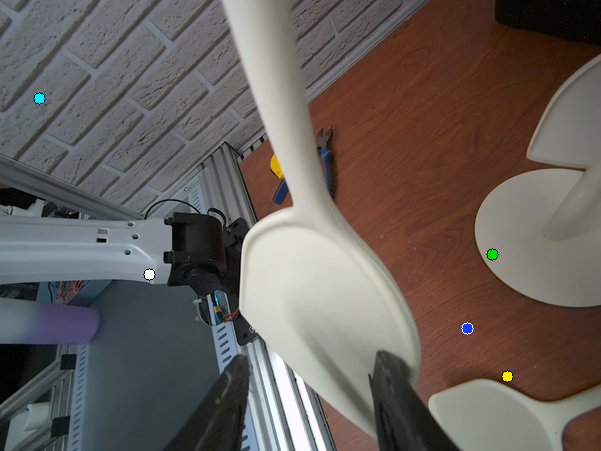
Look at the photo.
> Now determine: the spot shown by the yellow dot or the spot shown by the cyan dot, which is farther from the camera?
Between the spot shown by the yellow dot and the spot shown by the cyan dot, the more distant from the lens is the spot shown by the cyan dot.
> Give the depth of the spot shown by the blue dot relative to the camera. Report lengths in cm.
The spot shown by the blue dot appears at a camera distance of 26.7 cm.
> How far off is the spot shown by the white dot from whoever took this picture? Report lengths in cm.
From the look of it, the spot shown by the white dot is 32.5 cm from the camera.
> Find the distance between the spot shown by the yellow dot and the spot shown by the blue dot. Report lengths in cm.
distance from the spot shown by the yellow dot to the spot shown by the blue dot is roughly 4.8 cm
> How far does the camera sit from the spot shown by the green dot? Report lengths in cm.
The depth at the spot shown by the green dot is 27.3 cm.
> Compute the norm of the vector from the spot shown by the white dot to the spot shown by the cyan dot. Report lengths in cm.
Straight-line distance, the spot shown by the white dot to the spot shown by the cyan dot: 36.2 cm.
